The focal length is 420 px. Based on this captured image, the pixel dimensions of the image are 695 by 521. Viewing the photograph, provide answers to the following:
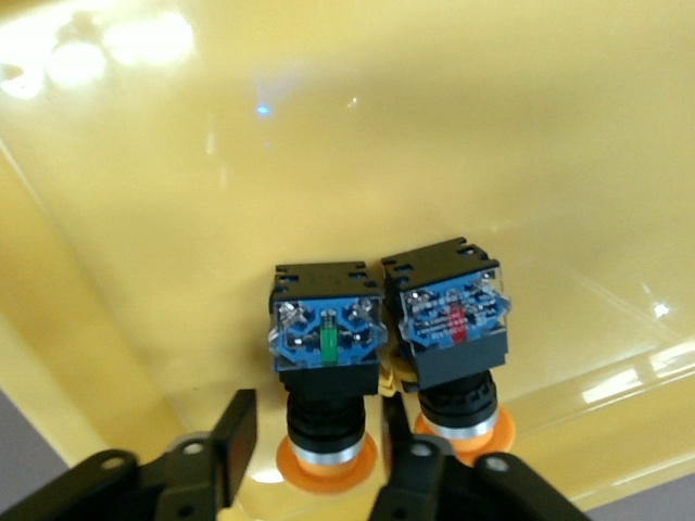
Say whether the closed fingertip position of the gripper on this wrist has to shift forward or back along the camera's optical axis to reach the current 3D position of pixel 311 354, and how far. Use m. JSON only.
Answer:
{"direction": "back", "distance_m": 0.031}

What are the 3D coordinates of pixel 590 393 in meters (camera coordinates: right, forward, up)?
(0.114, 0.198, -0.063)

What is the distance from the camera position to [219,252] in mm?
148

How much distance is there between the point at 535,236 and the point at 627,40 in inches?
2.82

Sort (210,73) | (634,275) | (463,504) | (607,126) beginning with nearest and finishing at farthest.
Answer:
1. (463,504)
2. (210,73)
3. (607,126)
4. (634,275)

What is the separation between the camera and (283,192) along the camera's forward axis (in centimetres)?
14.3

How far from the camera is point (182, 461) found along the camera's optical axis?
0.111 m

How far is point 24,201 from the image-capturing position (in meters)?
0.128

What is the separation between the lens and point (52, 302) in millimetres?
131

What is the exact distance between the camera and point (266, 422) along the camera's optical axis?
17.8 centimetres

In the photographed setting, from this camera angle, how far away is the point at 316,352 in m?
0.133

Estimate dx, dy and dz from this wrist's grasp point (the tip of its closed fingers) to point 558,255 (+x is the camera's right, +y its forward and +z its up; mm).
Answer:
(94, 4, 62)

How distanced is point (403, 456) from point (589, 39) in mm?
145

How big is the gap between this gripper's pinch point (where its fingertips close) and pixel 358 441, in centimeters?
2.0

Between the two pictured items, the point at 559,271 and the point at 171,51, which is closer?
the point at 171,51

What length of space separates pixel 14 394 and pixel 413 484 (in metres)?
0.117

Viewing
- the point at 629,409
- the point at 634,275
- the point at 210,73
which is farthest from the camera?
the point at 629,409

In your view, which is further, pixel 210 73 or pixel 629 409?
pixel 629 409

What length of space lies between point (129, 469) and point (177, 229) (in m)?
0.074

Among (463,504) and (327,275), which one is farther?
(327,275)

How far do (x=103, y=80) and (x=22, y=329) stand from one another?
3.01 inches

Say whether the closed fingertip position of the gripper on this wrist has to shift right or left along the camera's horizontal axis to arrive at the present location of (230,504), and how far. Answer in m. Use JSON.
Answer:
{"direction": "left", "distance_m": 0.025}

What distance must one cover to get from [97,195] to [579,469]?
224mm

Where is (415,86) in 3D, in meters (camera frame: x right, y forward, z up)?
(0.021, 0.136, 0.057)

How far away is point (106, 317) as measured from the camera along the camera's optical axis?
0.485 feet

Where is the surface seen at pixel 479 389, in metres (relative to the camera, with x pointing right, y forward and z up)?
(0.046, 0.150, -0.045)

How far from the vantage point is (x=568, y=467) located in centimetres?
18.9
